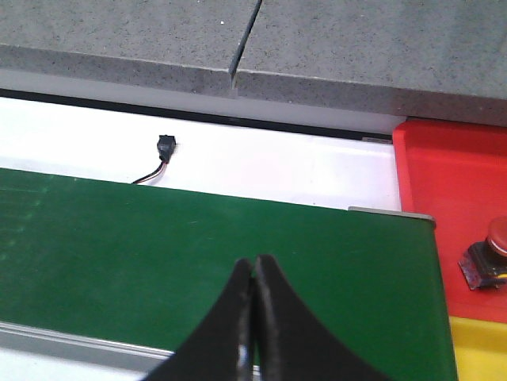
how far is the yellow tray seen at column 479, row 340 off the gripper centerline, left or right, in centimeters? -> 19.5cm to the right, approximately.
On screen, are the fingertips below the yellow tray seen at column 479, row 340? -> No.
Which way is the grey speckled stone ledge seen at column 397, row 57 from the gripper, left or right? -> Right, judging by the image.
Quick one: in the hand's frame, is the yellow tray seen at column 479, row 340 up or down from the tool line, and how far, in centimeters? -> The TCP, moving up or down in the tool frame to center on the yellow tray seen at column 479, row 340, needs to go 17.9cm down.
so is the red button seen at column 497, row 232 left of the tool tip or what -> No
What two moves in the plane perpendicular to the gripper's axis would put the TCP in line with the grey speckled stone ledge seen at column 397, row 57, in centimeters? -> The in-plane displacement from the gripper axis to the grey speckled stone ledge seen at column 397, row 57 amounts to 17.4cm to the right and 4.4cm up.
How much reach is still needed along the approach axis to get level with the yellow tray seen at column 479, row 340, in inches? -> 6.9in.
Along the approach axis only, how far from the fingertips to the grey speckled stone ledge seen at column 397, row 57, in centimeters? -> The grey speckled stone ledge seen at column 397, row 57 is 40.9cm ahead.
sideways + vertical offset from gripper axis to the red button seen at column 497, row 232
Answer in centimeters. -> The alignment correction needed for the red button seen at column 497, row 232 in the gripper frame is 20.9cm to the right and 9.0cm down.
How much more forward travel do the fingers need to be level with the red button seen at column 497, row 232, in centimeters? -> About 20.8cm.
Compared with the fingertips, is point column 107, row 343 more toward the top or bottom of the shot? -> Point column 107, row 343 is nearer the bottom of the shot than the fingertips.
